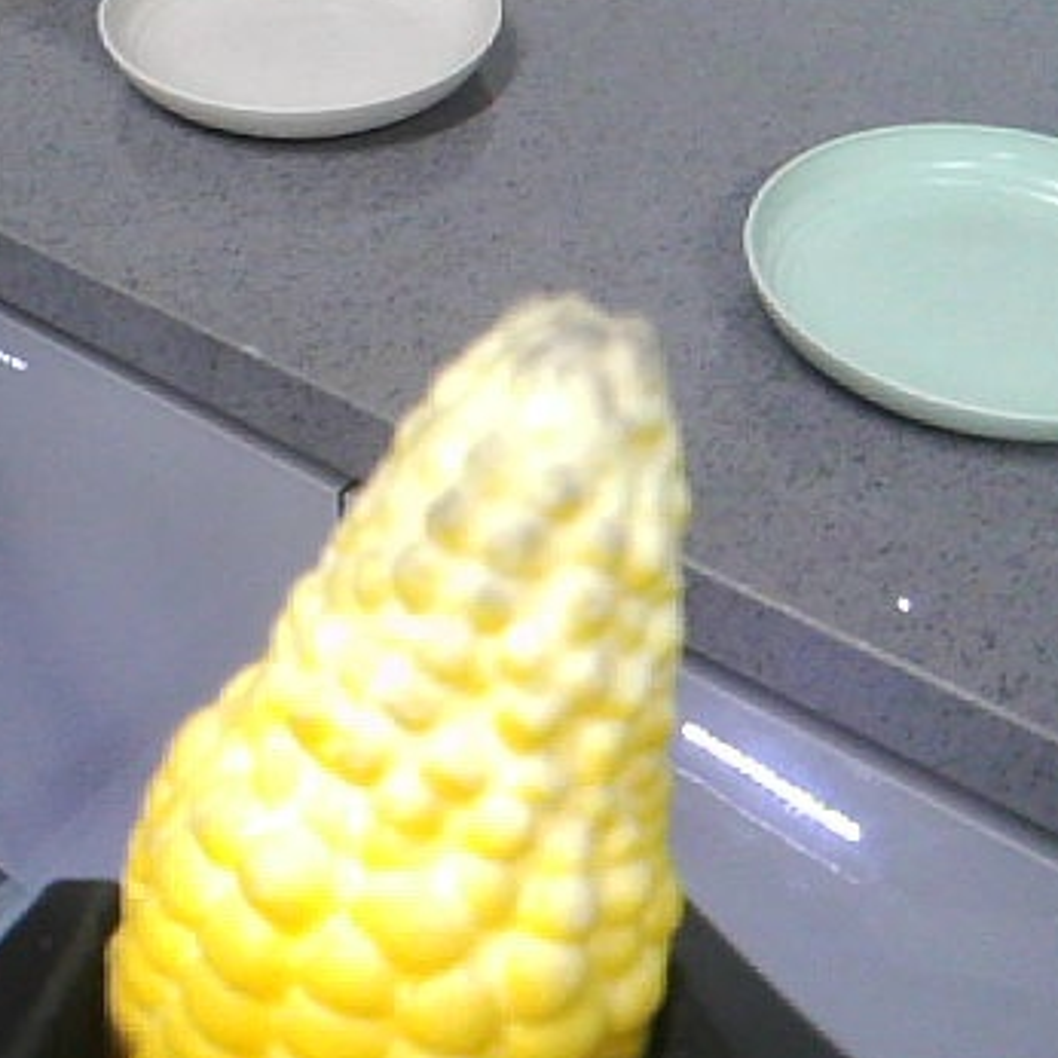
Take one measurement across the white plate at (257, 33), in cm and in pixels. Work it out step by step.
Real size ≈ 19.4 cm
Edges: (102, 33), (493, 33)
Apparent size = 493 - 102 = 391 px
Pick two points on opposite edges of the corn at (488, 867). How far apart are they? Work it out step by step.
Real size ≈ 3.7 cm
Edges: (140, 825), (677, 891)
Apparent size = sqrt((677 - 140)^2 + (891 - 825)^2) = 541 px
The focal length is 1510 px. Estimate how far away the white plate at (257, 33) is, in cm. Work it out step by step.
Depth = focal length * real size / apparent size = 1510 * 19.4 / 391 = 74.9 cm
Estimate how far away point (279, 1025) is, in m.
0.093
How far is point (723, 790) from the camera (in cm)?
61.0
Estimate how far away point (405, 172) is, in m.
0.705
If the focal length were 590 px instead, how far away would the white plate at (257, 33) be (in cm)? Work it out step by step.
Depth = focal length * real size / apparent size = 590 * 19.4 / 391 = 29.3 cm
